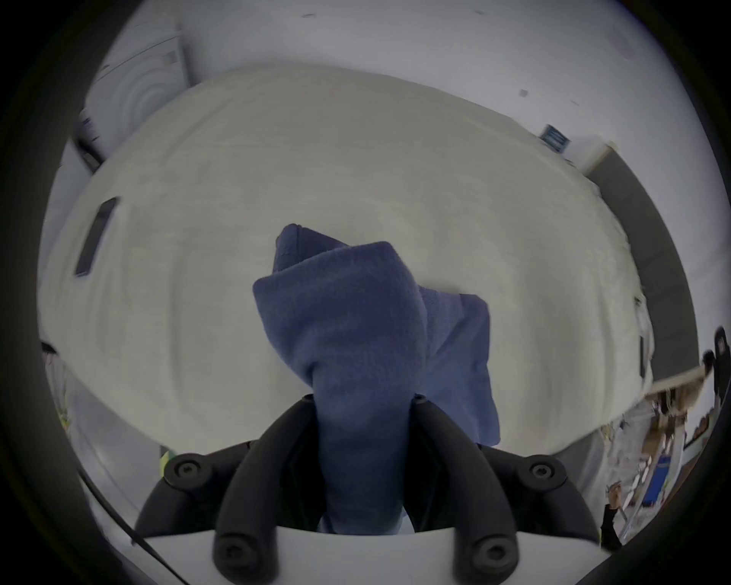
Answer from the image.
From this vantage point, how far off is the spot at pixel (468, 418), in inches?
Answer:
7.6 in
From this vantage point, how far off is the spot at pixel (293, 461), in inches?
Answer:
2.1 in
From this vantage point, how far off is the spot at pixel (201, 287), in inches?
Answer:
7.3 in
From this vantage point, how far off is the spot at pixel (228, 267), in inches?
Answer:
7.8 in
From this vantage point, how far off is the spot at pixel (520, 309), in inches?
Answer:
9.6 in
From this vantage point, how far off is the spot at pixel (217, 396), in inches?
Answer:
6.2 in
